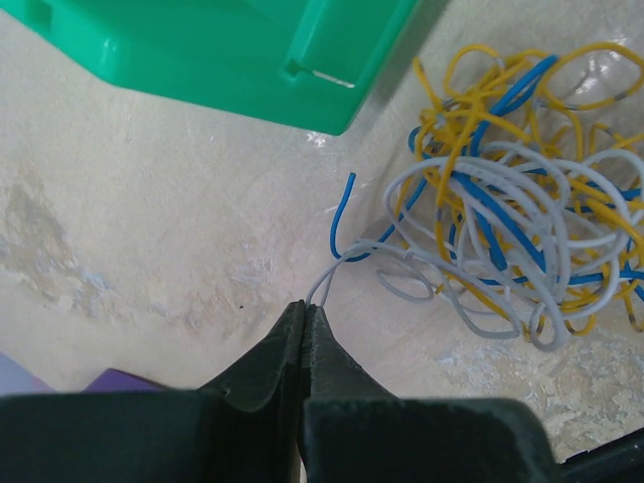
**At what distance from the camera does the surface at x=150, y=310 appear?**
approximately 9.1 in

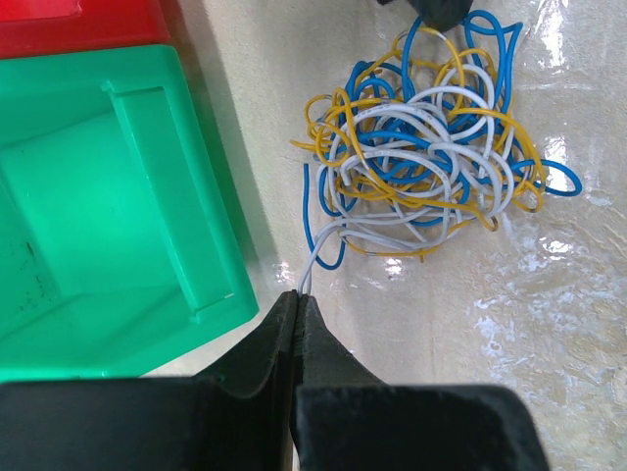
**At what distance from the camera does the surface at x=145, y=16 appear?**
approximately 5.5 in

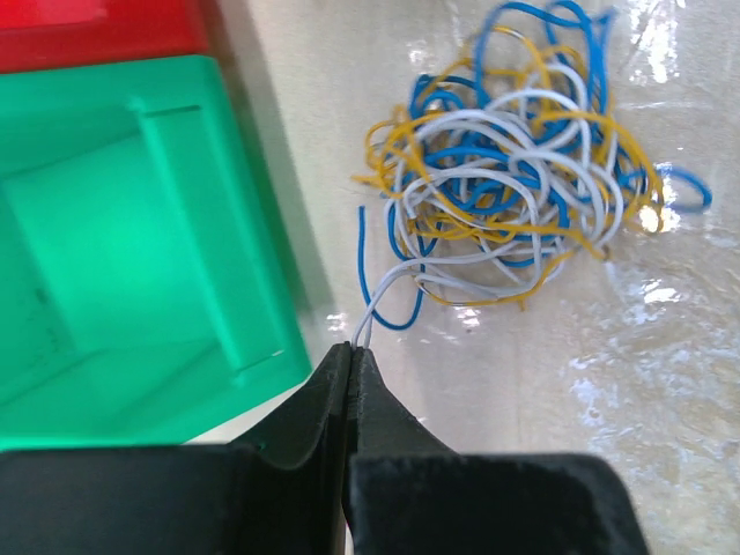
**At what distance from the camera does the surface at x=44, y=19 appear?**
approximately 4.8 in

